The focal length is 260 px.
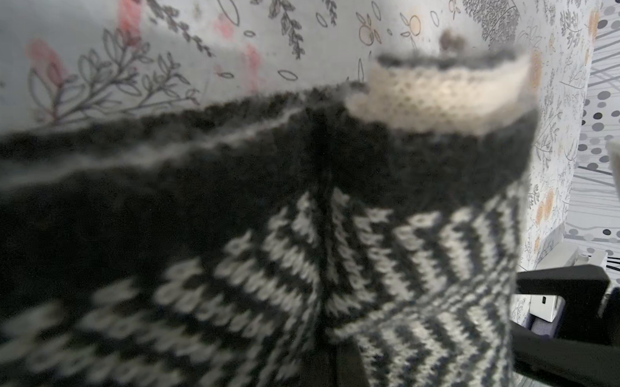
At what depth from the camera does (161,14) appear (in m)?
0.065

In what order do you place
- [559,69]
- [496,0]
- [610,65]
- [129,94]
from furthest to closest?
[610,65] → [559,69] → [496,0] → [129,94]

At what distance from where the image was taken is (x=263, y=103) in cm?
8.2

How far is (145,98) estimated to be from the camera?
66mm

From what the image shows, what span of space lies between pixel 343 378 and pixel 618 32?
0.651m

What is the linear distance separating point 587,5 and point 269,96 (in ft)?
1.590

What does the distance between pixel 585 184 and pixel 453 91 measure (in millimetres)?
623

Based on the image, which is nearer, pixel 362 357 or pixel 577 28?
pixel 362 357

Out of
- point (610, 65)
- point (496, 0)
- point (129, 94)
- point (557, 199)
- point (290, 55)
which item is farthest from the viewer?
point (610, 65)

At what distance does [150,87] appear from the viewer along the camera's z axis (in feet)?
0.216

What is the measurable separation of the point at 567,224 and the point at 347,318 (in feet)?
2.069

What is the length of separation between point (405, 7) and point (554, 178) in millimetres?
374

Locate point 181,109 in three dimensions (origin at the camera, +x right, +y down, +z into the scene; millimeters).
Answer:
(-32, -20, 70)

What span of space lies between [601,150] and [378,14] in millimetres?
585

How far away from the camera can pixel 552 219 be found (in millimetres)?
359

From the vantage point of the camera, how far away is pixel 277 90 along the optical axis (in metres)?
0.084

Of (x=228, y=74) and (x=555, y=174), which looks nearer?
(x=228, y=74)

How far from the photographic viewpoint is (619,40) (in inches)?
15.19

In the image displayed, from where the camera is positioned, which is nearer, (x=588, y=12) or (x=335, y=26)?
(x=335, y=26)

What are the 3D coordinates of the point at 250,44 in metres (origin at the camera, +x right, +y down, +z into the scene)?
(-0.017, -0.040, 0.077)

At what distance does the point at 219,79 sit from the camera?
74mm

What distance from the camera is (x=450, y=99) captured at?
0.048m

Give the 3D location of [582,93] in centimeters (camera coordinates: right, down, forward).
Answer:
(42.1, -14.5, 37.2)
